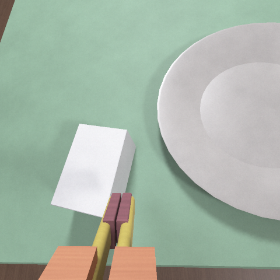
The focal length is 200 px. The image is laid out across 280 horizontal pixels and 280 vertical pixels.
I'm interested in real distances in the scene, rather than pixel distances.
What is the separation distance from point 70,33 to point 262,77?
329 millimetres

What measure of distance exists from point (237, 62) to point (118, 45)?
0.618 feet

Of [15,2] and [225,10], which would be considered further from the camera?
[15,2]

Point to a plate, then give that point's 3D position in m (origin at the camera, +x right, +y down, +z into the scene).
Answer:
[251, 118], at (0.135, -0.026, 0.241)

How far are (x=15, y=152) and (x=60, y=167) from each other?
80 mm

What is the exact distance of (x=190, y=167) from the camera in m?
0.217

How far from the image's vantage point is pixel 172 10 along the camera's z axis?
34.3 cm

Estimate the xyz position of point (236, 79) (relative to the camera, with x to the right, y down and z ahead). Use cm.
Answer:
(12.8, -8.0, 26.6)

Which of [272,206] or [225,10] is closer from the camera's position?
[272,206]

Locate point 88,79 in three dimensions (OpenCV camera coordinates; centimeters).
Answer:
(-8.3, -9.8, 31.7)

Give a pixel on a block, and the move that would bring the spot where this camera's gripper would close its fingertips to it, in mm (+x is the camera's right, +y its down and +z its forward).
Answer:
(94, 169), offset (-33, -17, 56)

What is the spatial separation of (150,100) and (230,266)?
211 mm

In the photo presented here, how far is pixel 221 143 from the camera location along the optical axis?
23.6cm

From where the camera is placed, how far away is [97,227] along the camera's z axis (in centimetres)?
22.8

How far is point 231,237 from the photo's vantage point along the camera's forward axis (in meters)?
0.202

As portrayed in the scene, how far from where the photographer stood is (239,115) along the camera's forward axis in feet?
0.805

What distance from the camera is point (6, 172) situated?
277mm

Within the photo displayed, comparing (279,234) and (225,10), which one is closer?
(279,234)

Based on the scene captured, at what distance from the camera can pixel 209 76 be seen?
27.2 cm
